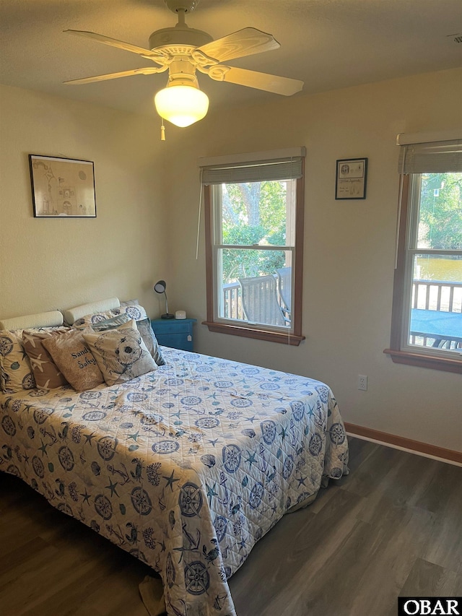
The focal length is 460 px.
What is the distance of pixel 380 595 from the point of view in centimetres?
200

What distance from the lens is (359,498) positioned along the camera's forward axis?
106 inches

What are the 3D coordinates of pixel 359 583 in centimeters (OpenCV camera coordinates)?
(58, 125, 207)

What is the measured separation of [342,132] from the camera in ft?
10.6

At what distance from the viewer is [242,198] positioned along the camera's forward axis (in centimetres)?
386

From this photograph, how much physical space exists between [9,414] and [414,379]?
262cm

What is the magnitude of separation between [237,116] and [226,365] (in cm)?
202

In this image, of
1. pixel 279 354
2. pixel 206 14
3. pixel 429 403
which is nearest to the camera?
pixel 206 14

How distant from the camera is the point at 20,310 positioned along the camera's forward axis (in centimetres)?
328

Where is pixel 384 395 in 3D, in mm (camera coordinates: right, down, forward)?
(1116, 635, 3316)

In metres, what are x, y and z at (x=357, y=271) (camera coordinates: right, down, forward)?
(0.92, -0.26, 3.31)

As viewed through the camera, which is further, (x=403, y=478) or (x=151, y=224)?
(x=151, y=224)

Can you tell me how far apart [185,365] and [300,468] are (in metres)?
1.07

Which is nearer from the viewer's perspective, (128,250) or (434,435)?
(434,435)

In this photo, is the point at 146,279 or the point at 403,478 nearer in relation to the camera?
the point at 403,478

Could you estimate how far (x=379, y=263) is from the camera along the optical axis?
320cm

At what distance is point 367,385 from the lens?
3.38 metres

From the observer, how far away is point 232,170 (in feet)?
12.4

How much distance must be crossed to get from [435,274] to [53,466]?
260cm

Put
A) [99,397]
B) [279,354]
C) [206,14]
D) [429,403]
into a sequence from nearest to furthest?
1. [206,14]
2. [99,397]
3. [429,403]
4. [279,354]

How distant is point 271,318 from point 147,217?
1.45 meters

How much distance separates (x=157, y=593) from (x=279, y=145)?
3.02 meters

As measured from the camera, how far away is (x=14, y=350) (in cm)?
284
